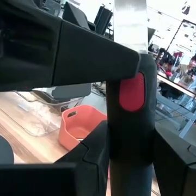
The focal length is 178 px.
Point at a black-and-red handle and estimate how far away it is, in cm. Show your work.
Position in the image: (131, 95)
Edge pixels: (108, 124), (154, 124)
Size in pixels = 154 - 108 = 46 px
Physical size: about 2.3 cm
Depth = focal length * physical size / size in pixels = 178 * 2.3 / 46 = 8.9 cm
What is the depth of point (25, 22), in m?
0.078
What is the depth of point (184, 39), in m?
3.532
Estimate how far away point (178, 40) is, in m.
3.583
